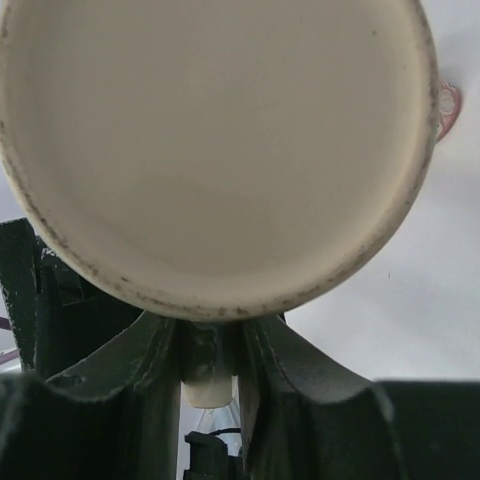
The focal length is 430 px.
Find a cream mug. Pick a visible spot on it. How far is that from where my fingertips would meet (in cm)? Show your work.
Where the fingertips would meet: at (207, 291), depth ≈ 14.9 cm
Cream mug: at (216, 125), depth ≈ 8.5 cm
Forward = object depth − fingertip depth = 8.5 − 14.9 = -6.4 cm
Right of the fingertips ≈ 0.2 cm
Down from the fingertips ≈ -4.0 cm
Straight-line distance = √(forward² + right² + down²) = √((-6.4)² + 0.2² + (-4.0)²) = 7.5 cm
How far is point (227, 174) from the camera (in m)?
0.09
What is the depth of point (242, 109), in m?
0.08
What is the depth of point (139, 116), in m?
0.08
